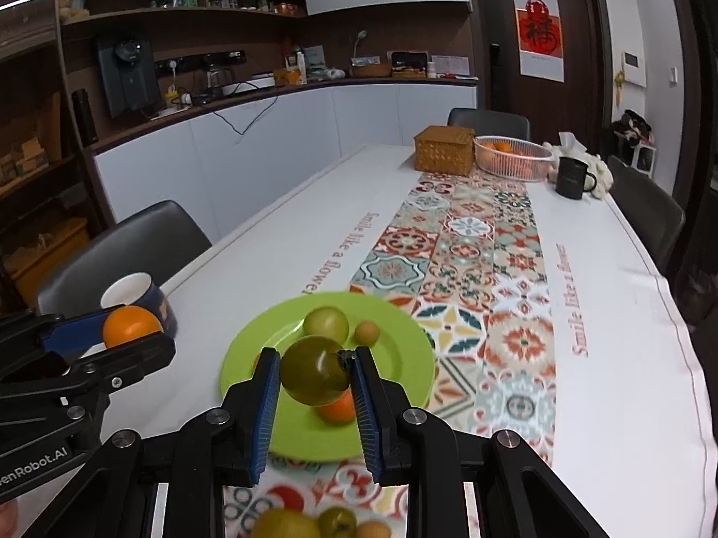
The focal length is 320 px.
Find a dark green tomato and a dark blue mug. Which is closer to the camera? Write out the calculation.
Dark green tomato: at (314, 378), depth: about 10.8 cm
Dark blue mug: at (136, 289), depth: about 37.1 cm
Depths: 10.8 < 37.1
Closer: dark green tomato
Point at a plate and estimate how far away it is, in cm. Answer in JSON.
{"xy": [403, 354], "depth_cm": 31.6}
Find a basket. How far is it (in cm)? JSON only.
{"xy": [443, 149], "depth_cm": 76.0}
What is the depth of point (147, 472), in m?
0.057
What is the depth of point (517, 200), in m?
0.621
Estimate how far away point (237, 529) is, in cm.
19.3
